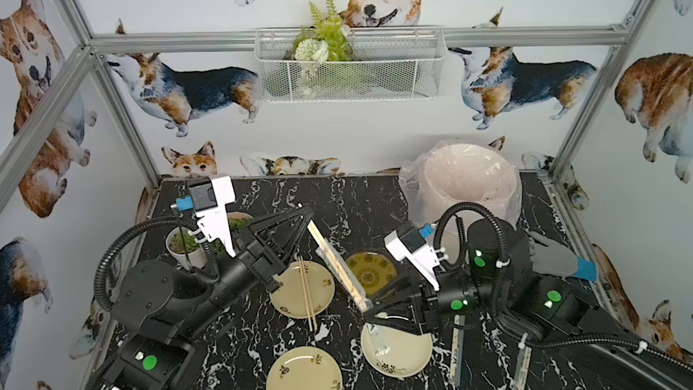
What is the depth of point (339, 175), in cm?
127.8
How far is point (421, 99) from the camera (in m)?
0.936
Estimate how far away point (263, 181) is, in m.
1.242
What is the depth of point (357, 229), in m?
1.121
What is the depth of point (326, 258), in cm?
55.4
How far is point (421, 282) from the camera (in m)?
0.572
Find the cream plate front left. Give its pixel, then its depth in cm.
(302, 381), 85.7 cm
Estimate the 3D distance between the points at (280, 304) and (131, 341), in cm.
50.3
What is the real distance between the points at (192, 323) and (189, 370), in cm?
5.1
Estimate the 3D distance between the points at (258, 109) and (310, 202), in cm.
28.7
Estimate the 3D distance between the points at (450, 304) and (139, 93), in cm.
92.1
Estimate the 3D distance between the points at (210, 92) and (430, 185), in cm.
60.7
